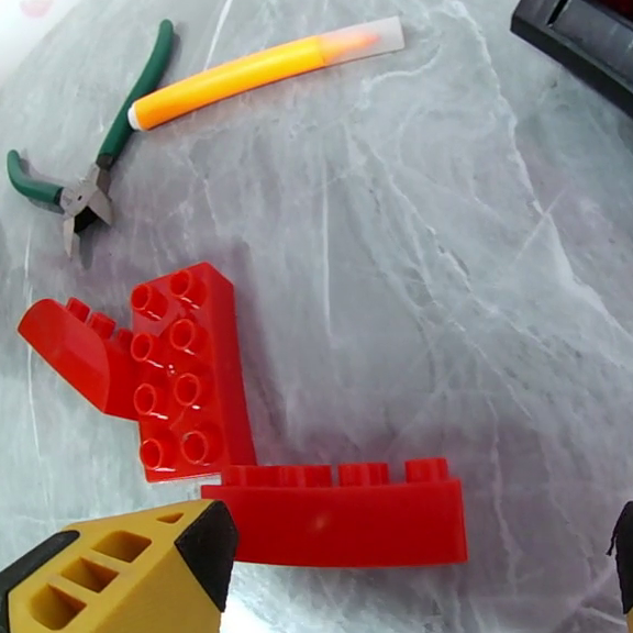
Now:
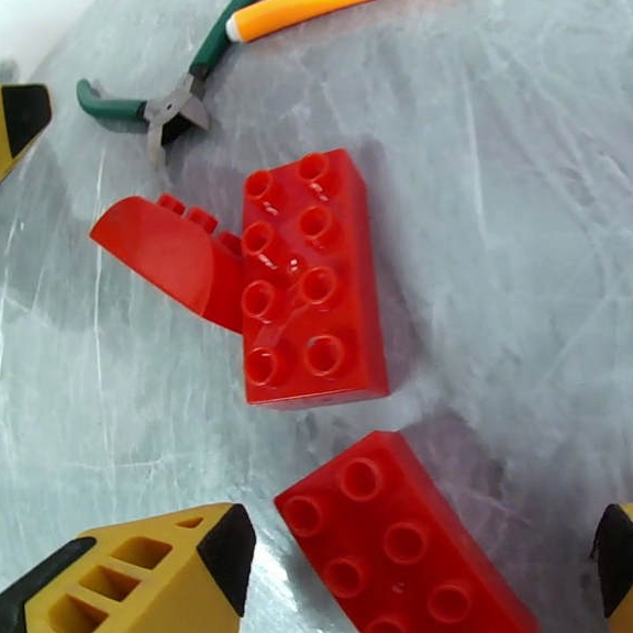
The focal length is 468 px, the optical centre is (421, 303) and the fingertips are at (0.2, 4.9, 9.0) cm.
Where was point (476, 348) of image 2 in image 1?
[322, 437]
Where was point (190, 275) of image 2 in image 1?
[93, 377]
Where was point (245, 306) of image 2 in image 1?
[137, 404]
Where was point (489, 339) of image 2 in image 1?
[333, 428]
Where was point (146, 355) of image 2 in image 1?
[72, 428]
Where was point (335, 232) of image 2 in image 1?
[200, 342]
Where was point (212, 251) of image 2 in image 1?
[107, 357]
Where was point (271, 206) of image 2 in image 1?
[154, 313]
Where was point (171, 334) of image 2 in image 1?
[90, 412]
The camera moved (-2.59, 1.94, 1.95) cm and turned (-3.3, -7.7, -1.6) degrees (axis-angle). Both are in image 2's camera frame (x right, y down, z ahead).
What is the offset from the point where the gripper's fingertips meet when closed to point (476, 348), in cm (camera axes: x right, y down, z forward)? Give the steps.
Same point in image 1: (322, 437)
Lens distortion: small
With the camera's turn undone = (322, 437) rotated by (3.3, 7.7, 1.6) degrees = (384, 404)
Disparity in x = 384 - 476 = -92 px
Pixels from centre = 384 - 421 = -37 px
Depth = (focal length · move right - pixels from centre · move ahead) / disparity = (468 · (-2.59) - (-37) · 1.95) / (-92) = (-1212.12 - (-72.15)) / (-92) = -1139.97 / (-92) = 12.4 cm
Right of the camera = (x - centre x) · depth / focal length = (476 - 421) · 12.4 / 468 = 1.5 cm
Down from the camera = (y - centre y) · depth / focal length = (348 - 303) · 12.4 / 468 = 1.2 cm
Offset = (right, down, depth) - fingertips = (1.5, 1.2, 12.4) - (0.2, 4.9, 9.0) = (1.3, -3.7, 3.4) cm
Between the fingers? no
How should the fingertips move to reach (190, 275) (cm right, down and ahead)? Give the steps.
Same point in image 1: (93, 377)
Lens distortion: too large to triangulate
Depth ≈ 10.2 cm
Right of the camera ≈ -5.6 cm
Down from the camera ≈ -0.7 cm
Offset = (right, down, depth) - fingertips = (-5.6, -0.7, 10.2) - (0.2, 4.9, 9.0) = (-5.8, -5.6, 1.2) cm
Between the fingers? no
